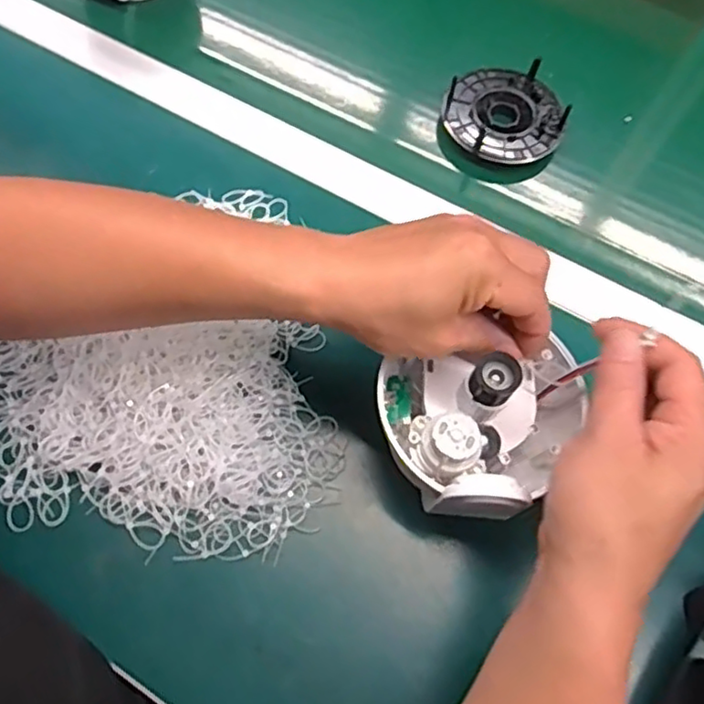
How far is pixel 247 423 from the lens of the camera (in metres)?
0.422

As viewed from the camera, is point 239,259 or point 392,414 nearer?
point 239,259

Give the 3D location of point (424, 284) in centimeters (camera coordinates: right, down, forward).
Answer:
(3.5, -3.4, 31.5)

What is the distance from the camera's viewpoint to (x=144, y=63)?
1.965ft

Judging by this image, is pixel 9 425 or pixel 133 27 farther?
pixel 133 27

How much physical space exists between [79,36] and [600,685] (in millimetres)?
646

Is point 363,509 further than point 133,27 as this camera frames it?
No

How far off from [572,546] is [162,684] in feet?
0.791

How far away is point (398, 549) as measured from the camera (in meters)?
0.418

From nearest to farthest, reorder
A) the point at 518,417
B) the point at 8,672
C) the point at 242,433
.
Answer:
the point at 8,672
the point at 518,417
the point at 242,433

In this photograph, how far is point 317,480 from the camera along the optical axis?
1.399 feet

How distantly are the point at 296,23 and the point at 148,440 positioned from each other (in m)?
0.695

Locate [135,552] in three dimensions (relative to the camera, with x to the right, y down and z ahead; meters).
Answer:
(-0.132, 0.120, 0.407)

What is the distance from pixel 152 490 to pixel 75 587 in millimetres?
70

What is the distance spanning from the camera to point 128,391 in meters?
0.411

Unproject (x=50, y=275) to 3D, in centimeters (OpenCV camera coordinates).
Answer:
(-15.0, -3.9, 31.5)

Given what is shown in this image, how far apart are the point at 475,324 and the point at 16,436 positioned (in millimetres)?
298

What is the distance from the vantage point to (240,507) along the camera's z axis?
16.25 inches

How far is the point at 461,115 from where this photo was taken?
539mm

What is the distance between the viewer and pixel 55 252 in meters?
0.312

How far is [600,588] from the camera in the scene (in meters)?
0.291

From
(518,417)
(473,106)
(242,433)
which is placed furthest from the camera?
(473,106)

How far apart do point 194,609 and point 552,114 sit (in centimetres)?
45.9
